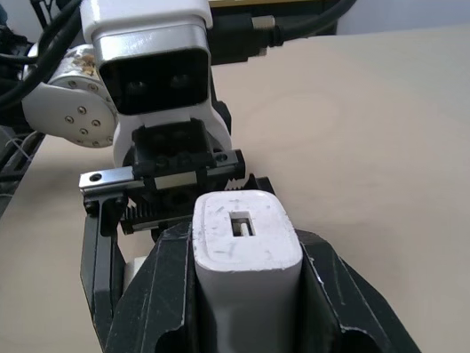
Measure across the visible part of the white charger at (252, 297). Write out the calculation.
Physical size: about 1.8 cm
Edge pixels: (203, 297), (295, 297)
Apparent size = 295 - 203 = 92 px
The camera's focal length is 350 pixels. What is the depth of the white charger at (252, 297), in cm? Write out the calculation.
Depth = focal length * physical size / apparent size = 350 * 1.8 / 92 = 6.8 cm
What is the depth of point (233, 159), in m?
0.158
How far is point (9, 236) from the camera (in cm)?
22.9
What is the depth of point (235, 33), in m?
0.137
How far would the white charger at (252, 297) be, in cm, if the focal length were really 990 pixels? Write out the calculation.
Depth = focal length * physical size / apparent size = 990 * 1.8 / 92 = 19.4 cm
